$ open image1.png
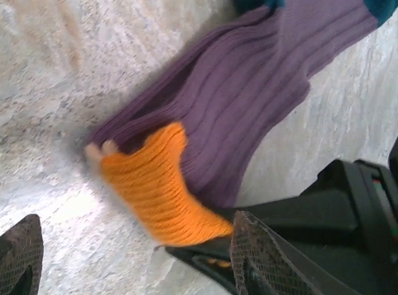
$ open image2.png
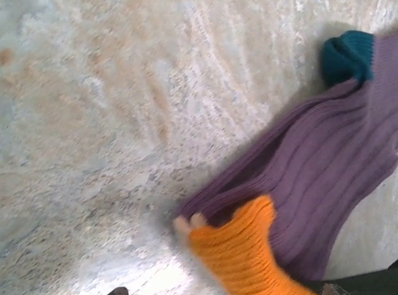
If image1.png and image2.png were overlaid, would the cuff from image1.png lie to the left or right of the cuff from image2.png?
left
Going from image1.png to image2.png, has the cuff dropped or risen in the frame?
dropped
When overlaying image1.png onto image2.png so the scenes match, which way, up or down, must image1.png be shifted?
down
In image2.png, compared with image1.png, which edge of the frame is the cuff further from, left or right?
left
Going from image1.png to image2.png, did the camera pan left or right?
left
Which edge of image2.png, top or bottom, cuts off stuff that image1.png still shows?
bottom
